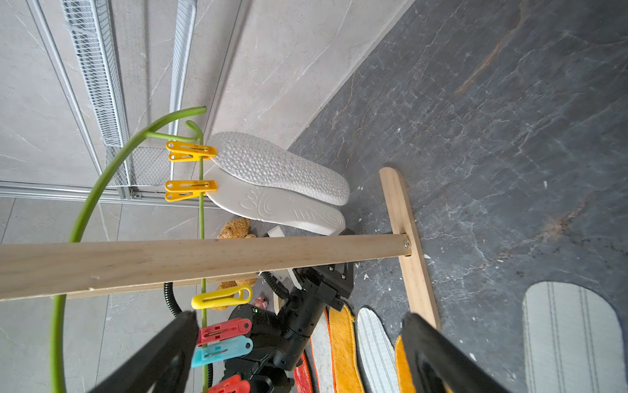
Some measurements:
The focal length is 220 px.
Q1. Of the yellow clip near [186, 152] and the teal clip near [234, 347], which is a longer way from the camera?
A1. The yellow clip.

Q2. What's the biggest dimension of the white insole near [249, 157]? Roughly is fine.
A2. Roughly 233 millimeters.

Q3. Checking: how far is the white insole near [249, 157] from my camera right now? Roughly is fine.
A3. Roughly 309 millimeters from the viewpoint.

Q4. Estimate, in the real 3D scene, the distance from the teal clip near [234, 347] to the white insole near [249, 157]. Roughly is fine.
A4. 210 millimeters

